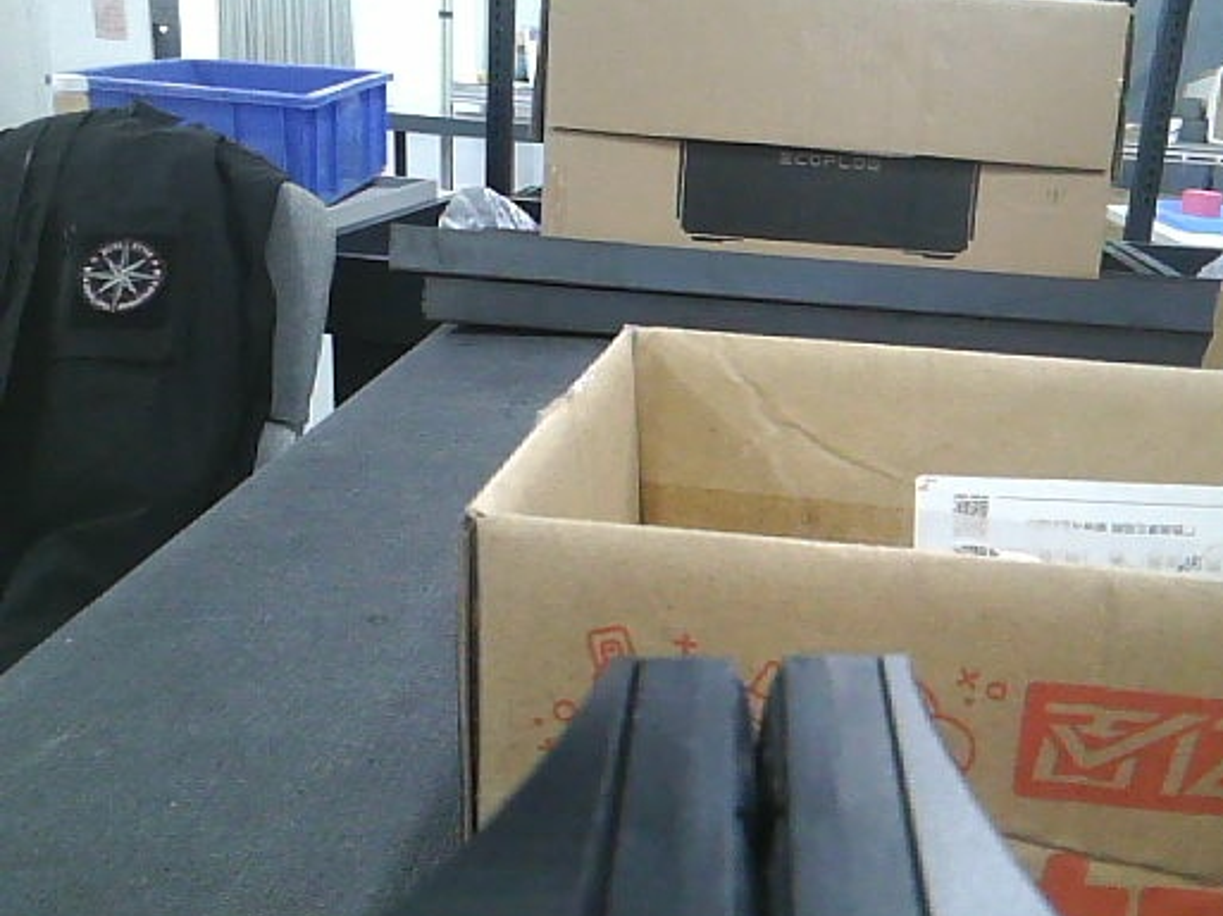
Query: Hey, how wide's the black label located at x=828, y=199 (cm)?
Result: 7.5 cm
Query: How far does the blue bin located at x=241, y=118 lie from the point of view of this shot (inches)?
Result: 61.6 in
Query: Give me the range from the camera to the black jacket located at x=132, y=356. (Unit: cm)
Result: 108.5 cm
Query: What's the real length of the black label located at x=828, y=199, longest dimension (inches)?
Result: 9.6 in
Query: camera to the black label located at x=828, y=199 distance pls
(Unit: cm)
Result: 98.8 cm
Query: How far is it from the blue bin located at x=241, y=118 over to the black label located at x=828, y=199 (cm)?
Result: 94.9 cm
